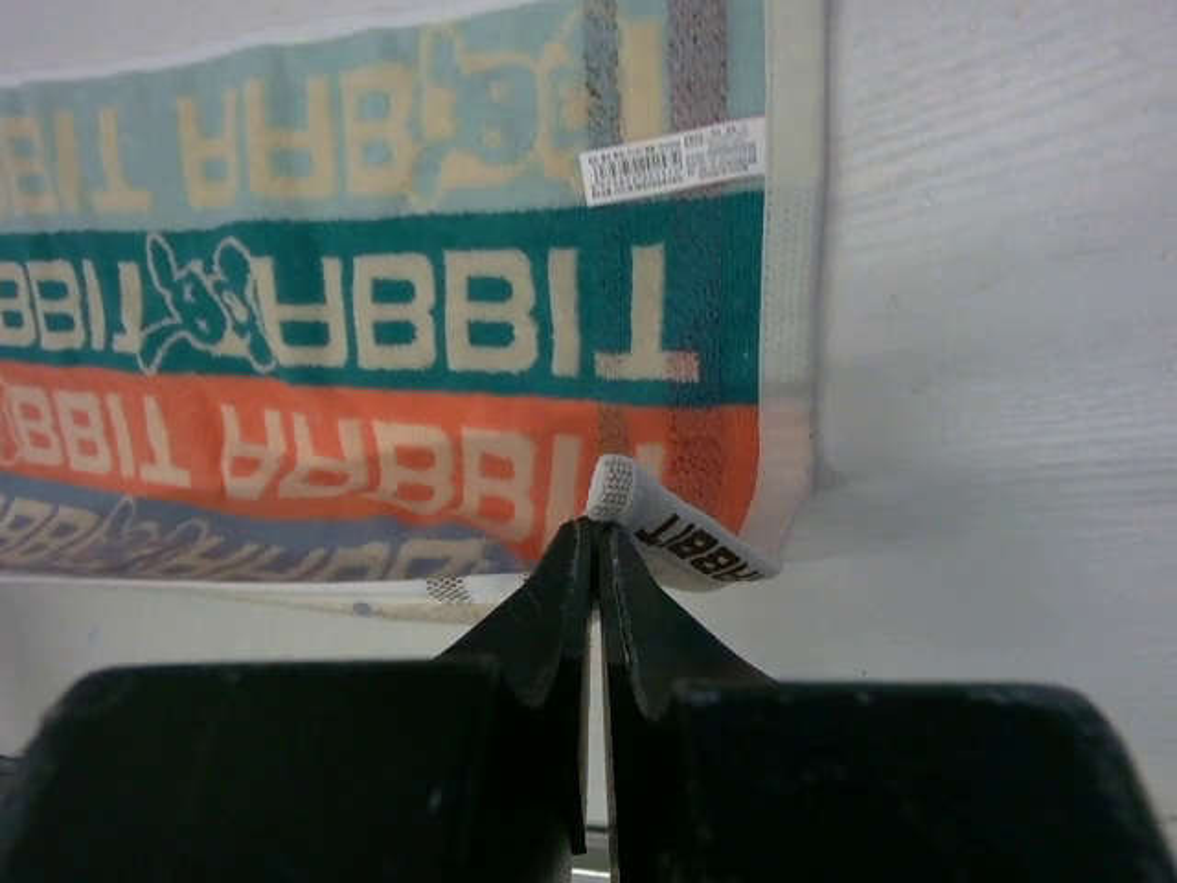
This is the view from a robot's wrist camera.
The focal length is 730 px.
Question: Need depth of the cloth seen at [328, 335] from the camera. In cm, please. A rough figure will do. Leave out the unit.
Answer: 26

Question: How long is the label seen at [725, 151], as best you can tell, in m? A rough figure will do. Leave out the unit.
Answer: 0.05

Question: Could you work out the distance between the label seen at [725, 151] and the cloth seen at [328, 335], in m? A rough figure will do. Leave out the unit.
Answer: 0.15

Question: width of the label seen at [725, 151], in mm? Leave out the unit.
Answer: 16

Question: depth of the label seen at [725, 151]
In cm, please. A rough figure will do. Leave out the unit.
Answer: 20

